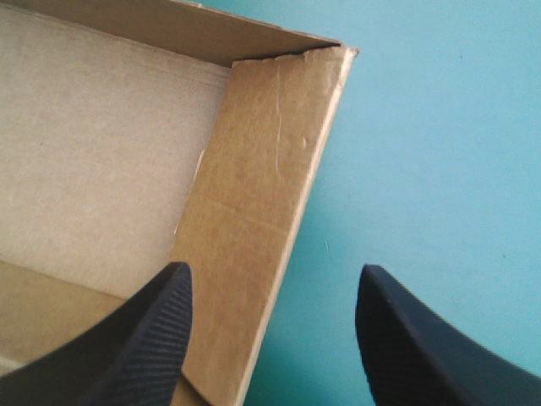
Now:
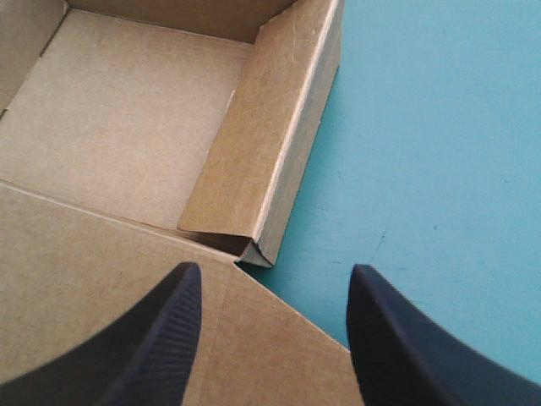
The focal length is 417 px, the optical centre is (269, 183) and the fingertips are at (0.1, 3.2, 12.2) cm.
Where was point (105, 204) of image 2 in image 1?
[57, 270]
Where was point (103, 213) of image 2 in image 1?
[56, 280]
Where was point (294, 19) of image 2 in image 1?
[278, 90]
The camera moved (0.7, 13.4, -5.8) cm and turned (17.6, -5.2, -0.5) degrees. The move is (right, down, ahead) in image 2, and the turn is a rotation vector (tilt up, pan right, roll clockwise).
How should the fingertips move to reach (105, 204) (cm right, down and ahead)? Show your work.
Same point in image 1: (57, 270)
Lens distortion: small
With the camera's turn undone = (57, 270) rotated by (-17.6, 5.2, 0.5) degrees = (80, 408)
Parallax in y = 408 - 204 = 204 px
Pixels from centre = 408 - 183 = 225 px
Depth = (focal length · move down - pixels from centre · move ahead) / parallax = (417 · 13.4 - 225 · (-5.8)) / 204 = (5587.8 - (-1305)) / 204 = 6892.8 / 204 = 33.8 cm
Right of the camera = (x - centre x) · depth / focal length = (105 - 269) · 33.8 / 417 = -13.3 cm
Down from the camera = (y - centre y) · depth / focal length = (204 - 183) · 33.8 / 417 = 1.7 cm
Offset = (right, down, depth) - fingertips = (-13.3, 1.7, 33.8) - (0.1, 3.2, 12.2) = (-13.4, -1.5, 21.6) cm
Between the fingers? no
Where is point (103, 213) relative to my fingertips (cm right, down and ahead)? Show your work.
Same point in image 1: (56, 280)
Lens distortion: small
With the camera's turn undone = (56, 280) rotated by (-17.6, 5.2, 0.5) degrees = (77, 420)
Parallax in y = 420 - 213 = 207 px
Pixels from centre = 420 - 183 = 237 px
Depth = (focal length · move down - pixels from centre · move ahead) / parallax = (417 · 13.4 - 237 · (-5.8)) / 207 = (5587.8 - (-1374.6)) / 207 = 6962.4 / 207 = 33.6 cm
Right of the camera = (x - centre x) · depth / focal length = (103 - 269) · 33.6 / 417 = -13.4 cm
Down from the camera = (y - centre y) · depth / focal length = (213 - 183) · 33.6 / 417 = 2.4 cm
Offset = (right, down, depth) - fingertips = (-13.4, 2.4, 33.6) - (0.1, 3.2, 12.2) = (-13.5, -0.8, 21.4) cm
Between the fingers? no
